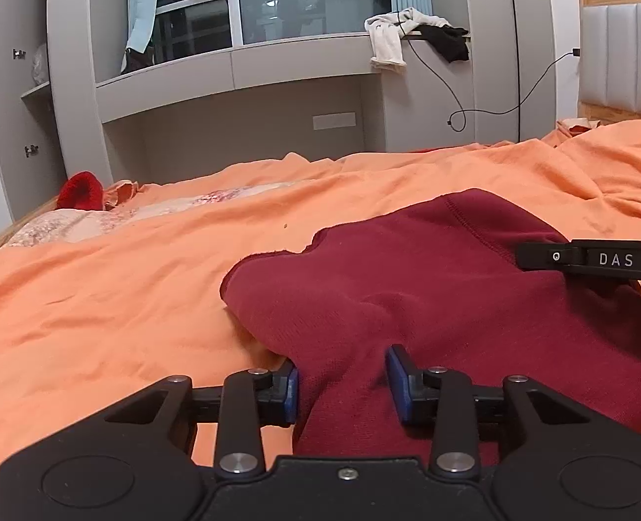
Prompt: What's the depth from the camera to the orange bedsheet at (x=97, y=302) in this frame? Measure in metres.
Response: About 0.328m.

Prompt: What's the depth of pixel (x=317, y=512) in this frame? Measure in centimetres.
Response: About 5.1cm.

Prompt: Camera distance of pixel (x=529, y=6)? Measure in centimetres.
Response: About 141.6cm.

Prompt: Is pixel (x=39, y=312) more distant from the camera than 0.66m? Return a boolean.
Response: False

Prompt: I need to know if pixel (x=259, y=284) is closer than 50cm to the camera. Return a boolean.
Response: True

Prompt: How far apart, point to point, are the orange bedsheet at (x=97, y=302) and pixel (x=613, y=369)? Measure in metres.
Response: About 0.416m.

